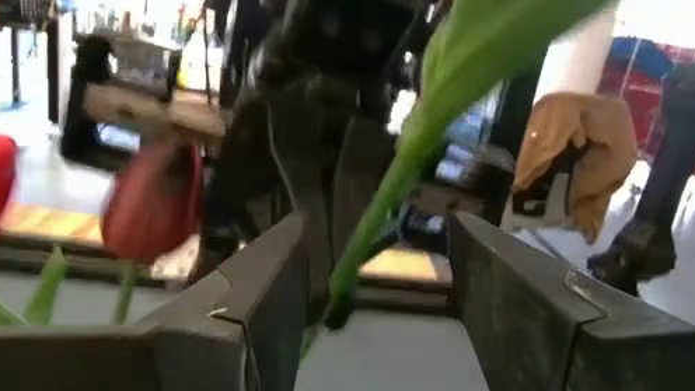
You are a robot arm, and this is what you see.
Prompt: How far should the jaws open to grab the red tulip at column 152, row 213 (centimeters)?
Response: 3.1 cm

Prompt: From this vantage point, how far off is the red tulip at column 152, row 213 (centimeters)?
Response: 15.5 cm

